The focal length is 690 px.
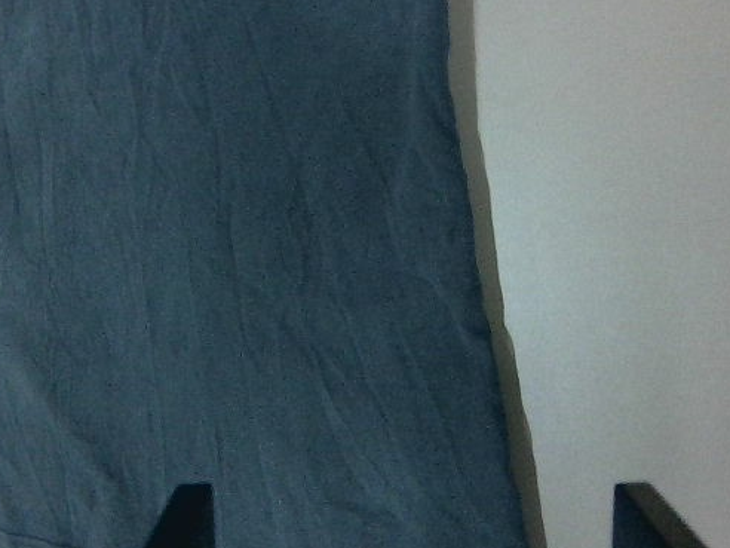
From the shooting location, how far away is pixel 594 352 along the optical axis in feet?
0.902

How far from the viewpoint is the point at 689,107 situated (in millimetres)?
249

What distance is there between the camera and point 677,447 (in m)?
0.265

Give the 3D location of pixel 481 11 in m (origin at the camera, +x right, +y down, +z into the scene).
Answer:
(0.048, -0.109, 0.282)

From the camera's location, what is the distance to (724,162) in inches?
9.69

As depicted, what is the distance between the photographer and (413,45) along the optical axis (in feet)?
0.969

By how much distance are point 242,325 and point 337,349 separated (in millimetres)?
56

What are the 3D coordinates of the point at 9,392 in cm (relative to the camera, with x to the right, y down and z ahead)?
(-23.6, 7.9, 45.6)

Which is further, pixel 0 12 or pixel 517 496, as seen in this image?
pixel 0 12

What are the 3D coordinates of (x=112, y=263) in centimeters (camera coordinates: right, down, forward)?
(-14.6, -0.6, 39.4)

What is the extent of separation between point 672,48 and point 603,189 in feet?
0.185

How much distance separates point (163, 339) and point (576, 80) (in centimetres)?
25.0

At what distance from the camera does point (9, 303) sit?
44.4 cm

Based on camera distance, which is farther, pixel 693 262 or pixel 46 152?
pixel 46 152

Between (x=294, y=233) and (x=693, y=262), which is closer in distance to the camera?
(x=693, y=262)

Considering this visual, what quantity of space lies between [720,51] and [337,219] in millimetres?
168

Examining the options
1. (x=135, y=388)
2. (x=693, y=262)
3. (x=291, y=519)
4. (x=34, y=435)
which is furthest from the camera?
(x=34, y=435)

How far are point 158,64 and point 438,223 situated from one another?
181 millimetres

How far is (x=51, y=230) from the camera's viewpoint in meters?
0.416

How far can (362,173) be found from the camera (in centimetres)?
31.2

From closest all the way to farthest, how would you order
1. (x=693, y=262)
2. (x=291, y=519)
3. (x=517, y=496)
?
(x=693, y=262) < (x=517, y=496) < (x=291, y=519)

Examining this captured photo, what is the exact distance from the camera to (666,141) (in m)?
0.254

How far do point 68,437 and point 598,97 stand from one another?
1.193 ft
